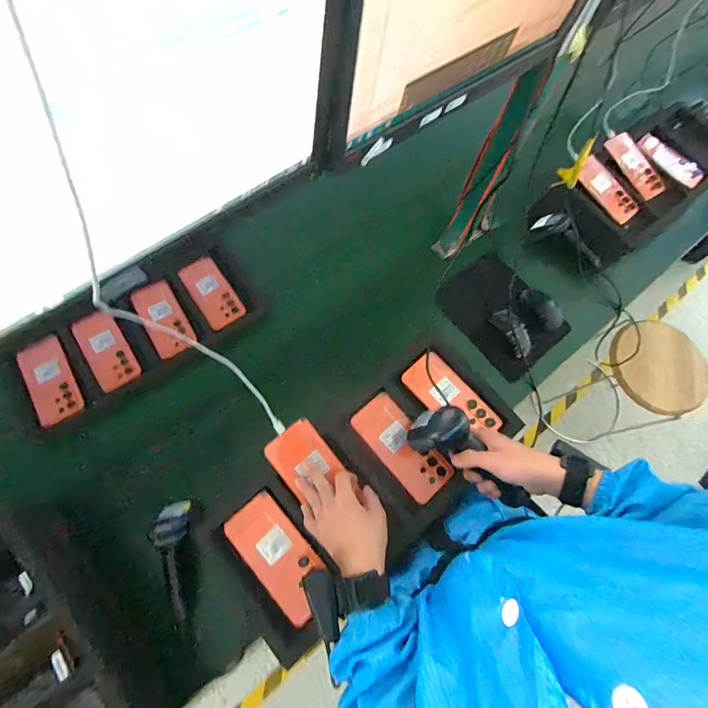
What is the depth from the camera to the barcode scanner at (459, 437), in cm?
52.0
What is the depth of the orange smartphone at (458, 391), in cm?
65.3
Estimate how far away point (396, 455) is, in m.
0.607
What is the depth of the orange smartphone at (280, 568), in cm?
55.3
